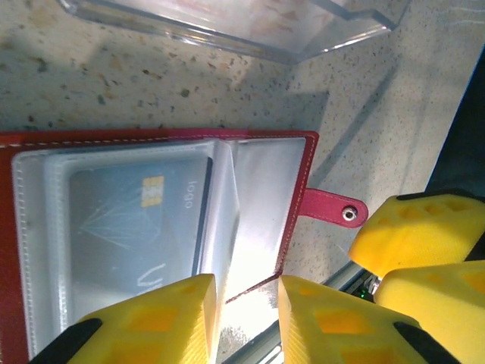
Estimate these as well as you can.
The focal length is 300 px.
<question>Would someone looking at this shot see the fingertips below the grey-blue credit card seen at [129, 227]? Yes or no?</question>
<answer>Yes.</answer>
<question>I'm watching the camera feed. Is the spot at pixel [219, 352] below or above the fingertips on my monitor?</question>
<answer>Below.</answer>
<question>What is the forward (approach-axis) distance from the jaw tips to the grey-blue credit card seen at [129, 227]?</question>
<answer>1.3 centimetres.</answer>
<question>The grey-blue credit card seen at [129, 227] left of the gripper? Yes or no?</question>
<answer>Yes.</answer>
